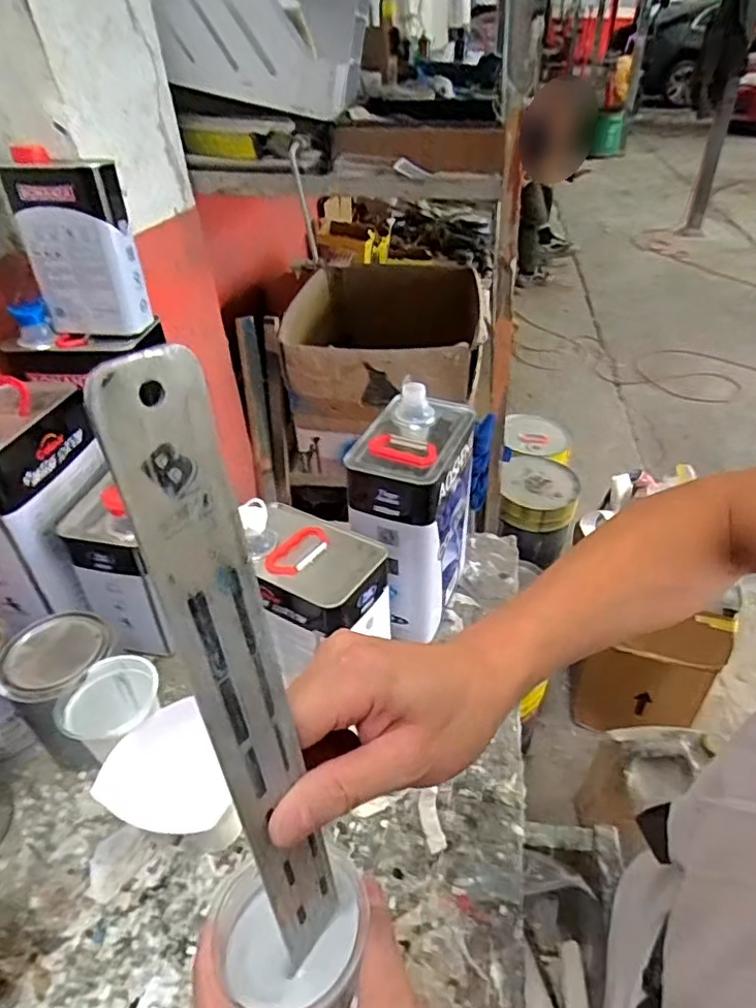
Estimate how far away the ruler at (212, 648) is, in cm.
21.1
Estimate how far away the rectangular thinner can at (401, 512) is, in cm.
74.6
